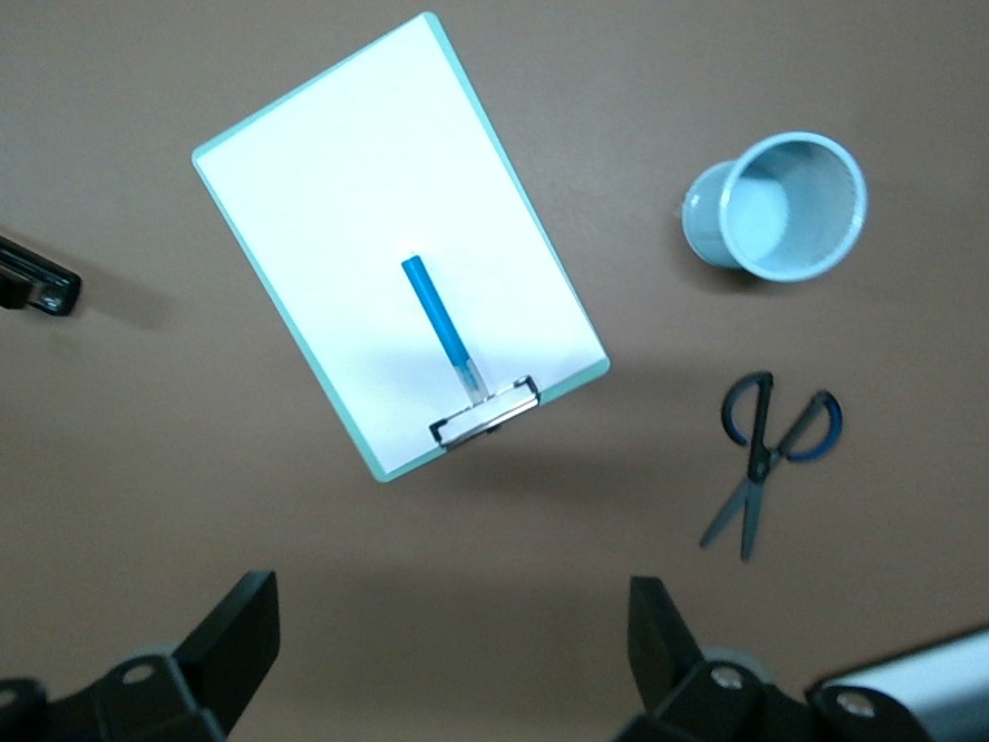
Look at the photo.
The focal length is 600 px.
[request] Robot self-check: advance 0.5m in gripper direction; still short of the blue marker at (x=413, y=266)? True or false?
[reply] False.
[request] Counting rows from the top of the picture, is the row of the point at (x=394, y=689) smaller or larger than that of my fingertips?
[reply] The row number is larger for the point at (x=394, y=689).
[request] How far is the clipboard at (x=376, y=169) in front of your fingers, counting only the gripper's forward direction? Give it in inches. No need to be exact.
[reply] It's 13in.
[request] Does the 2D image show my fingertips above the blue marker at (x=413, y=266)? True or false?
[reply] False.
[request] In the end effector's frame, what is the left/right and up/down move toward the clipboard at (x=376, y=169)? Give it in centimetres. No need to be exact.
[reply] Move 8cm left and 18cm up.
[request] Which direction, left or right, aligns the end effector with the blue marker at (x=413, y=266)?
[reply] Looks like left.
